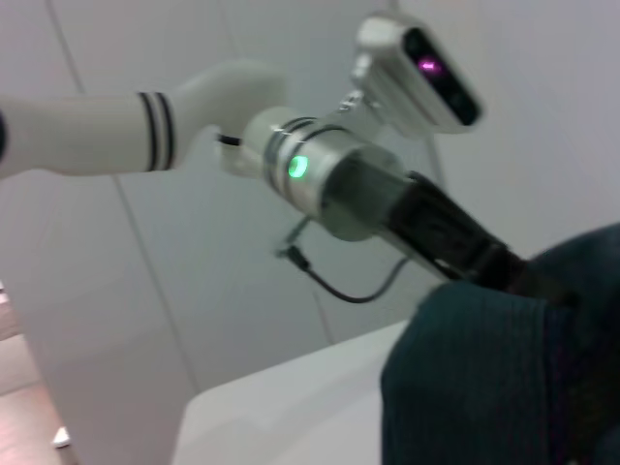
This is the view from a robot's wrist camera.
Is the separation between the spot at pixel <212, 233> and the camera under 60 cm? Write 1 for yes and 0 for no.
0
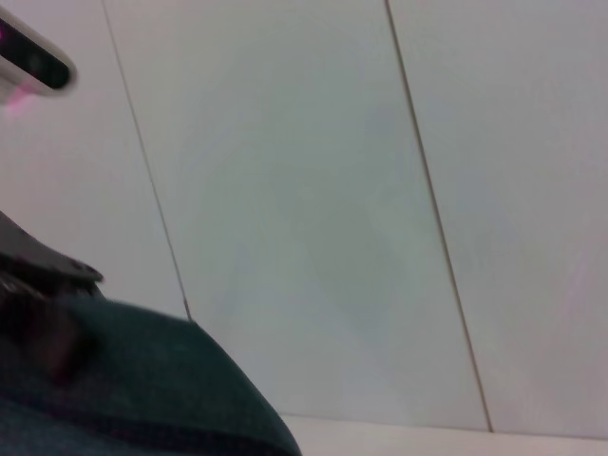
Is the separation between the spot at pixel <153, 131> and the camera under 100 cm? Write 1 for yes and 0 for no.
1
